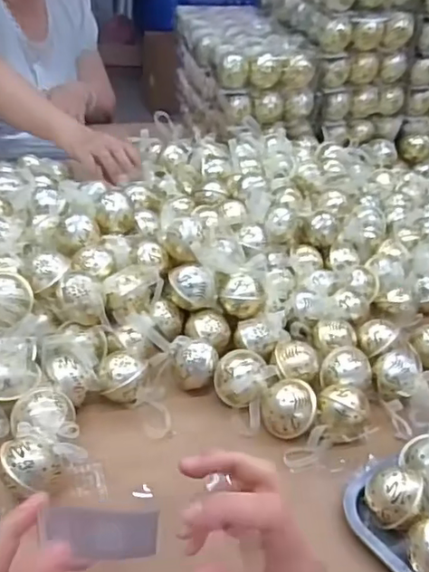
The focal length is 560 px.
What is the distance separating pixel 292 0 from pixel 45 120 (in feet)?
1.693

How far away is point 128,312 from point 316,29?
691mm

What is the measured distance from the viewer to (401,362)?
619 mm

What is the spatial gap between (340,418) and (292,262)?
0.903 feet

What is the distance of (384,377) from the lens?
2.019 feet

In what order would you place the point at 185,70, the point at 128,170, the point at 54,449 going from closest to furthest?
the point at 54,449 < the point at 128,170 < the point at 185,70

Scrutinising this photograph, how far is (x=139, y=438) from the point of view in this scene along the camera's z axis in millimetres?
552

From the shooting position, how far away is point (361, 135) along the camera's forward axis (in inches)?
45.30

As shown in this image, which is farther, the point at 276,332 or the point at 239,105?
the point at 239,105

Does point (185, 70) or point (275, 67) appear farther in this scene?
point (185, 70)

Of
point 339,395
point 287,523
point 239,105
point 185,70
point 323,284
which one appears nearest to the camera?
point 287,523

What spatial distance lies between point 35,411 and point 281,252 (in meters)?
0.423

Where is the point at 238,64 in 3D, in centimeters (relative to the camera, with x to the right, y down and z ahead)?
(3.8, -35.6, 97.4)

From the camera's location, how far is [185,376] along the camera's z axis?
598 millimetres

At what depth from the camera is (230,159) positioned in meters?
0.928

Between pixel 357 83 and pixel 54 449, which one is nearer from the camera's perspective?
pixel 54 449

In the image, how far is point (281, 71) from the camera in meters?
0.993

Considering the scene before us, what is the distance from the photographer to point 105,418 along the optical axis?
22.44 inches

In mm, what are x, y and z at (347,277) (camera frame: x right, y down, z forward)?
(177, -9, 760)

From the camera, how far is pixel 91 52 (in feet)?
4.676

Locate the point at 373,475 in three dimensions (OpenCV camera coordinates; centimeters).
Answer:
(14.5, 17.3, 49.4)

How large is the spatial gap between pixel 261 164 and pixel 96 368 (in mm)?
507

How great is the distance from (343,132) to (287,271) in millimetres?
471
